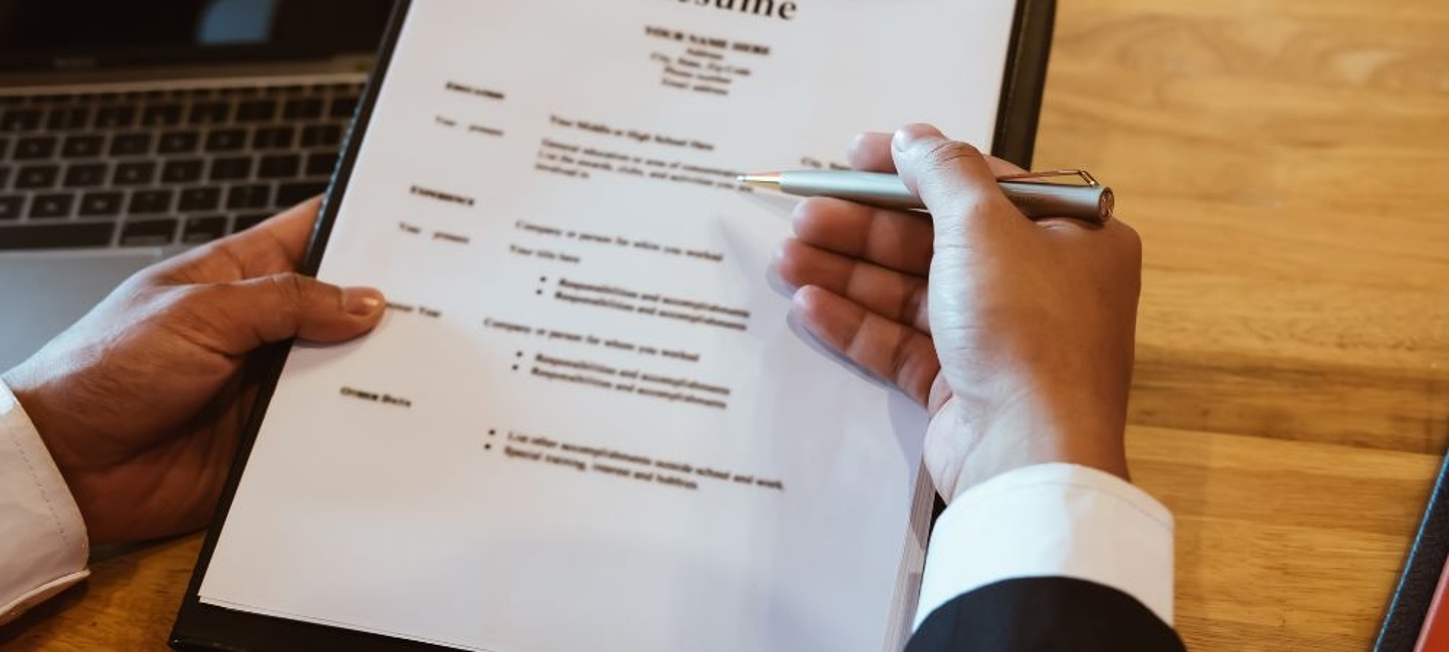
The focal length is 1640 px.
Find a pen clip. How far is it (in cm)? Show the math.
Location: (1052, 176)
Edge pixels: (997, 177), (1094, 177)
Apparent size = 1094 - 997 = 97 px
Real size: about 3.5 cm
Distance from the camera = focal length * real size / apparent size = 1640 * 3.5 / 97 = 59.2 cm
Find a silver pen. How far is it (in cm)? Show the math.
Location: (903, 199)
Edge pixels: (738, 178), (1115, 199)
Apparent size = sqrt((1115 - 738)^2 + (199 - 178)^2) = 378 px
Real size: about 13.5 cm
Distance from the camera = focal length * real size / apparent size = 1640 * 13.5 / 378 = 58.6 cm
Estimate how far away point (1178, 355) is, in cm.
64.3
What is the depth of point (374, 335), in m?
0.616
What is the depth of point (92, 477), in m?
0.626
